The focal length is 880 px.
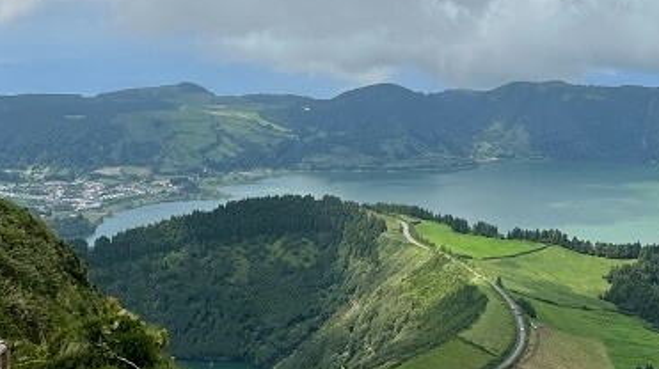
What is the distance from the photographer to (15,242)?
186 ft

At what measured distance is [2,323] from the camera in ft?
110

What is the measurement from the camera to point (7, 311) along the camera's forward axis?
38.7 metres

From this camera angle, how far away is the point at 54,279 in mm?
51686

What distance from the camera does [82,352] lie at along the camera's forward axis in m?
15.0

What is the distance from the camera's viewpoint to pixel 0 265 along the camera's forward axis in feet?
162

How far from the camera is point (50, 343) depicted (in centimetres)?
1587
